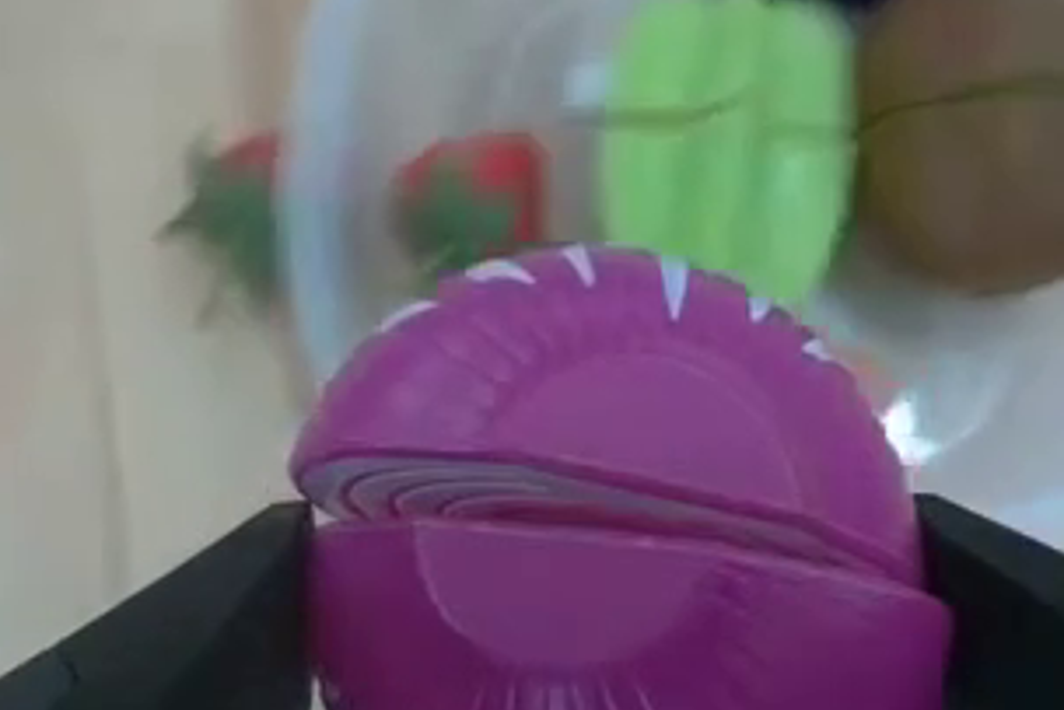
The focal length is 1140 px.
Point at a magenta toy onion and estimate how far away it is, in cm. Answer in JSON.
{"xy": [607, 578], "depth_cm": 8.4}
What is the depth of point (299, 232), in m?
0.22
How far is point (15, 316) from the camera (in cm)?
27.7
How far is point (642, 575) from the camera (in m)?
0.08
